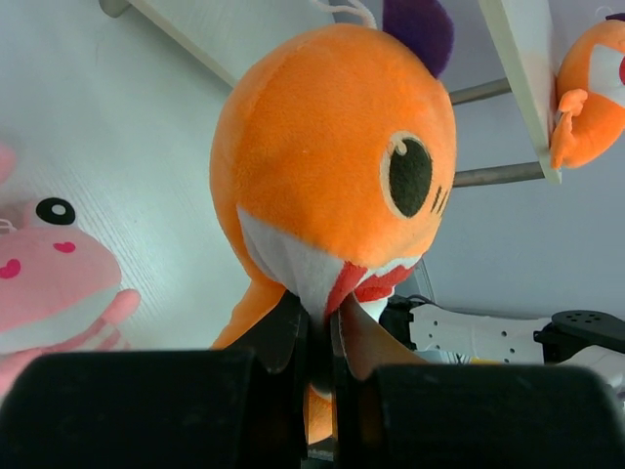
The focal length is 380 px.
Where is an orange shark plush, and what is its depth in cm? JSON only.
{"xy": [591, 77], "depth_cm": 45.8}
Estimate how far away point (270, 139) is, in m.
0.101
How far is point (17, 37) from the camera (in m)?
0.337
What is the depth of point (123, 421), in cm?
3.1
